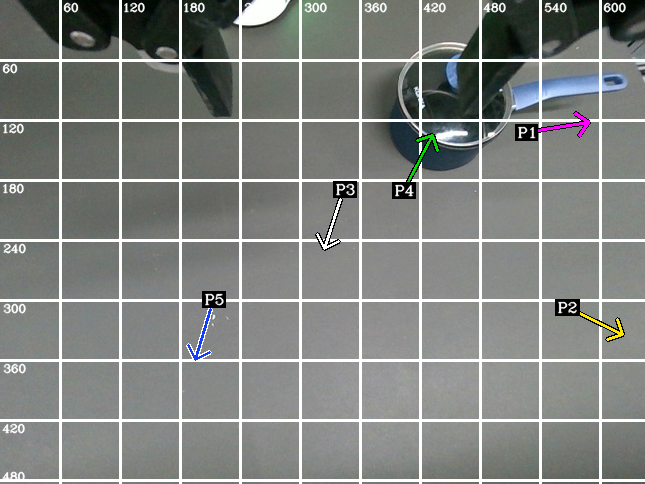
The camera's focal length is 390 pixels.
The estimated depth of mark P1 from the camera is 26.6 inches.
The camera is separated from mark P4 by 22.7 inches.
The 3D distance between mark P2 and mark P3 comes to 18.0 inches.
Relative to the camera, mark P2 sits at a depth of 22.5 inches.
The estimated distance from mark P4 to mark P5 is 18.4 inches.
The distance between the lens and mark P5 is 21.1 inches.
